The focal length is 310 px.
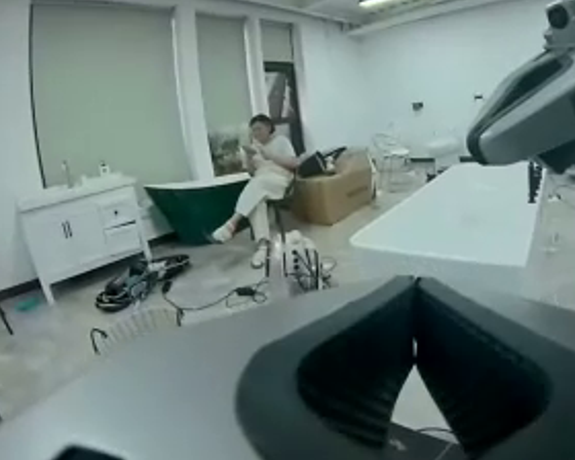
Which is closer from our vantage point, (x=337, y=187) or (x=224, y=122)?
(x=337, y=187)

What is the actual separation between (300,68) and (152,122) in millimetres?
2251

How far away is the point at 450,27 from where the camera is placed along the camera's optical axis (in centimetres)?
344.3

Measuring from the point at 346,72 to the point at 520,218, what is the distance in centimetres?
448.3

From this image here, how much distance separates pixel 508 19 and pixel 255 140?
3699 millimetres

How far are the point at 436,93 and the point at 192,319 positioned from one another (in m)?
4.314

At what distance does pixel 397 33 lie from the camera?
4.130 m

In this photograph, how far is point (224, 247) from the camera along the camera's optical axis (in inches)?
124.25

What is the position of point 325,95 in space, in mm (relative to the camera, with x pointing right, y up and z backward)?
(506, 2086, -4643)

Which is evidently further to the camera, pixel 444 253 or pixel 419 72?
pixel 419 72

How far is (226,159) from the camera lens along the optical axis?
13.182 feet

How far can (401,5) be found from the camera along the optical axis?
141.61 inches

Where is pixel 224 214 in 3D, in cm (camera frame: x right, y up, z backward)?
(-61.4, 14.0, -328.0)

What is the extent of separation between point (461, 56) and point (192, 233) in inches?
164.65

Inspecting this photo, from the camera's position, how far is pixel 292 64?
442.0 centimetres

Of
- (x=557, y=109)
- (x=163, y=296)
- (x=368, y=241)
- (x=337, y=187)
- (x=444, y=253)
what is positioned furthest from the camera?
(x=337, y=187)

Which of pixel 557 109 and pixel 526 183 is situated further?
pixel 526 183

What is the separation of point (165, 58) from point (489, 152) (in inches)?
155.30

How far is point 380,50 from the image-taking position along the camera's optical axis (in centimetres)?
448.6

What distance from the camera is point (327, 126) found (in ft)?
15.724

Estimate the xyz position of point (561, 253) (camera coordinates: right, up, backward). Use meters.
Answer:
(1.686, -0.280, -1.534)

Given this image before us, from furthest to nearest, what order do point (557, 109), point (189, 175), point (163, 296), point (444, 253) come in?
point (189, 175), point (163, 296), point (444, 253), point (557, 109)

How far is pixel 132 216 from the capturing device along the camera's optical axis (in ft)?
9.511
